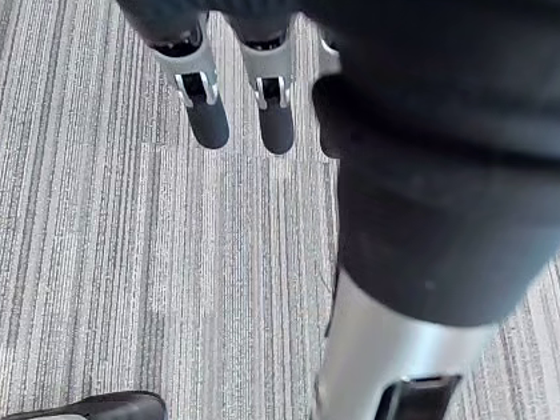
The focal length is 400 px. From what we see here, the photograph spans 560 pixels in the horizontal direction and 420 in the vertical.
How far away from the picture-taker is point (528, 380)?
0.67m

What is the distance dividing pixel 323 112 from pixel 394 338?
40mm

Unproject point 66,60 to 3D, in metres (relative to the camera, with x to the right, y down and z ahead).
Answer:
(-0.321, -0.226, 0.660)

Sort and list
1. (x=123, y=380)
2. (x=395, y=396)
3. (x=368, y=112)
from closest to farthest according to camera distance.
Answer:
(x=368, y=112), (x=395, y=396), (x=123, y=380)

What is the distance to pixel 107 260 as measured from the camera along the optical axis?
0.58 meters

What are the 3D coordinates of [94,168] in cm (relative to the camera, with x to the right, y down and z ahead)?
(-26.5, -5.9, 61.8)

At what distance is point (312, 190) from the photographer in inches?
27.06

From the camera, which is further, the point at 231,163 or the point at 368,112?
the point at 231,163

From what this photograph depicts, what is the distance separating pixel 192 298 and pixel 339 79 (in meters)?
0.56

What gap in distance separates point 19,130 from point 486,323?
691 millimetres

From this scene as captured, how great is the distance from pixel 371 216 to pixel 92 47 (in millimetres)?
732

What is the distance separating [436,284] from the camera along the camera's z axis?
0.06 metres

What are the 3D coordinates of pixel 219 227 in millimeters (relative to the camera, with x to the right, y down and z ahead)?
(-90, 26, 628)

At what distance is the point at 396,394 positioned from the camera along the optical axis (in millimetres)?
97

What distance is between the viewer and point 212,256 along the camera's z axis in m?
0.61

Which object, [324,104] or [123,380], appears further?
[123,380]

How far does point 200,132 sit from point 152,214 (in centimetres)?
44.1

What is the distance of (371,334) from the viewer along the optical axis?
0.07m

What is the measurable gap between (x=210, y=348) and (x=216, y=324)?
0.03 metres

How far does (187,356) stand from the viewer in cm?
56.5

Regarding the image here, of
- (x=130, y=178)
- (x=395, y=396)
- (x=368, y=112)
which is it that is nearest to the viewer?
(x=368, y=112)

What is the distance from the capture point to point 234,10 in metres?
0.07

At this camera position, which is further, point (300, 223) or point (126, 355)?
point (300, 223)
